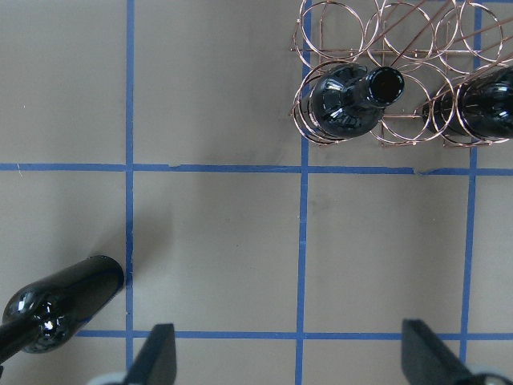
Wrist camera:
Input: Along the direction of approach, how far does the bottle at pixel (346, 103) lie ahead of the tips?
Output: Roughly 18.7 cm ahead of the tips.
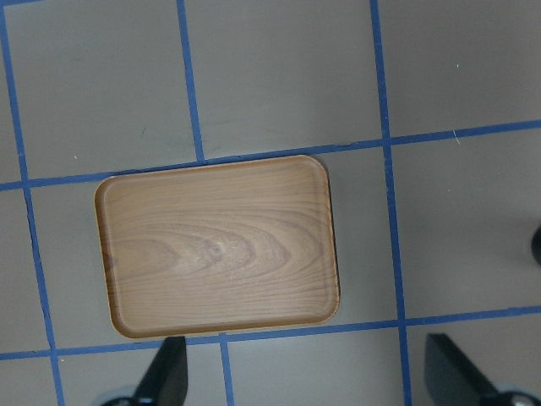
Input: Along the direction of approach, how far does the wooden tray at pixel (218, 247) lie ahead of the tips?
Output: Roughly 36.3 cm ahead of the tips.
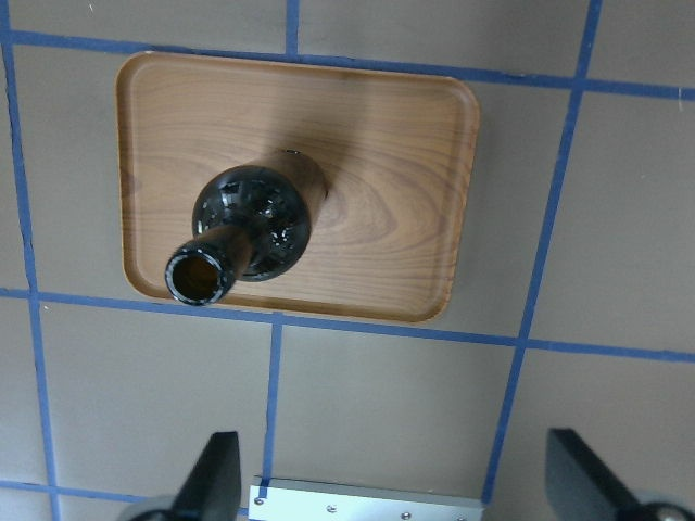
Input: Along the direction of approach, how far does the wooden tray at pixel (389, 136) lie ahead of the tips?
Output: Roughly 29.6 cm ahead of the tips.
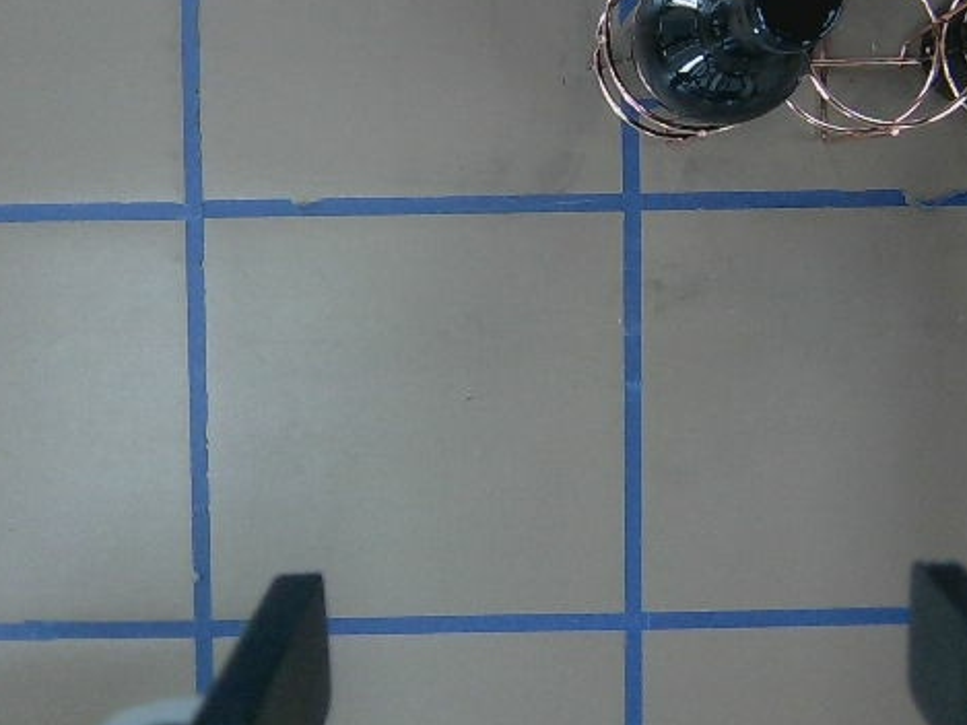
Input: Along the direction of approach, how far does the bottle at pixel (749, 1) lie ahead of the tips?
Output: Roughly 13.7 cm ahead of the tips.
